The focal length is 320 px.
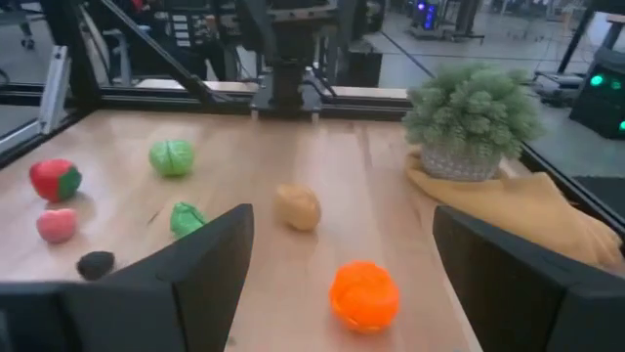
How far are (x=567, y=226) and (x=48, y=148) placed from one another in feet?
2.147

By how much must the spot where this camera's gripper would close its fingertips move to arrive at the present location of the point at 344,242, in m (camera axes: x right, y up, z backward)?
(0.022, -0.051, -0.209)

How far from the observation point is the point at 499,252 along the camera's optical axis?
75 millimetres

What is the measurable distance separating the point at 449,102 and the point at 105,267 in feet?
1.211

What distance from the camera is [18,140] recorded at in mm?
461

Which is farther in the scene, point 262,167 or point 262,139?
point 262,139

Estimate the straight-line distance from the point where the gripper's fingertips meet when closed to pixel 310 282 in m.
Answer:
0.184

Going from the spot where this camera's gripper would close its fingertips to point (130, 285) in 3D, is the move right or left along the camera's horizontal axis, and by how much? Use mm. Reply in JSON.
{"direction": "left", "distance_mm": 42}

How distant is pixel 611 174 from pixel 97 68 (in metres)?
2.823

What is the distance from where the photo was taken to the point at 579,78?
3188 mm

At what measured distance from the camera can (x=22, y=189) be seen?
37.0 cm

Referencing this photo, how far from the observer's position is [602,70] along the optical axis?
8.669 ft

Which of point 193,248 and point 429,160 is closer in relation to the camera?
point 193,248

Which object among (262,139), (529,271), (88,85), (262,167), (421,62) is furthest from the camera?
(421,62)

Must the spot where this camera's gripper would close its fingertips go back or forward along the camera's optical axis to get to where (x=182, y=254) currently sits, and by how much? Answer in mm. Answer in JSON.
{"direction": "back", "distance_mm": 40}

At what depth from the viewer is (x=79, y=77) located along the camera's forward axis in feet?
1.757

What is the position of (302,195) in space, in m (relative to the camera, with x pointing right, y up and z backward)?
(-0.009, -0.022, -0.320)

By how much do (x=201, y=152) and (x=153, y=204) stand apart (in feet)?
0.410

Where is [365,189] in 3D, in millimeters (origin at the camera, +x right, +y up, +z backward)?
(68, -20, -397)

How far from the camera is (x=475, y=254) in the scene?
0.084 m

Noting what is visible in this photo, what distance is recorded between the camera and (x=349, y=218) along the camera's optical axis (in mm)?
349

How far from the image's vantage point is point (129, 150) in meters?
0.456

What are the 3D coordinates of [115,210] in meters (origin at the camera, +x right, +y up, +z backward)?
(-0.214, -0.041, -0.344)

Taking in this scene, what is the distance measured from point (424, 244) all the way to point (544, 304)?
269 millimetres

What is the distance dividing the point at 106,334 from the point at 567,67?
458.8cm

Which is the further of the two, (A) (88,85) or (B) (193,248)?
(A) (88,85)

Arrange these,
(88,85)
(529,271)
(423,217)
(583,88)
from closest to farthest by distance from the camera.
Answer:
(529,271) < (423,217) < (88,85) < (583,88)
